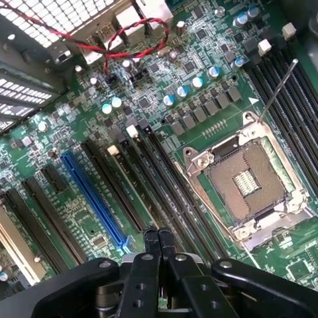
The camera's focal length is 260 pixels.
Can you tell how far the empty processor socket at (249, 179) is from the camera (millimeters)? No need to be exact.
Approx. 217 mm
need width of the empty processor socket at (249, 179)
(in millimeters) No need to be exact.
Approx. 48 mm
